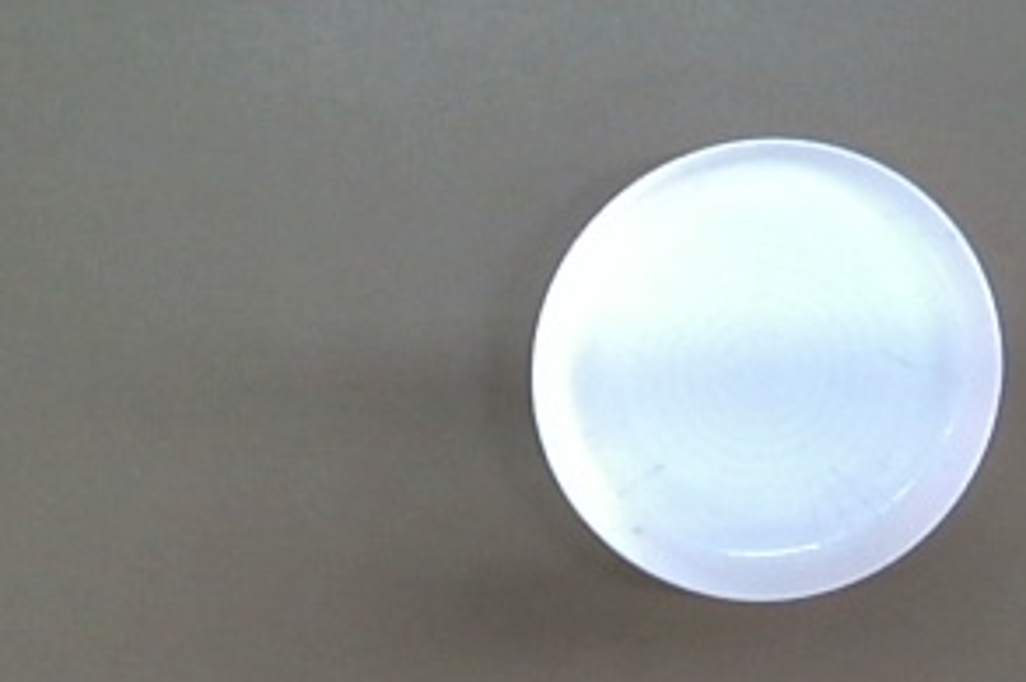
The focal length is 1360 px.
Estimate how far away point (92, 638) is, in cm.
58.1
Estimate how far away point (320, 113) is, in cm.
52.7
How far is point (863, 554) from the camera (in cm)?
55.6
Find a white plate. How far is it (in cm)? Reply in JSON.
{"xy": [772, 327], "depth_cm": 54.3}
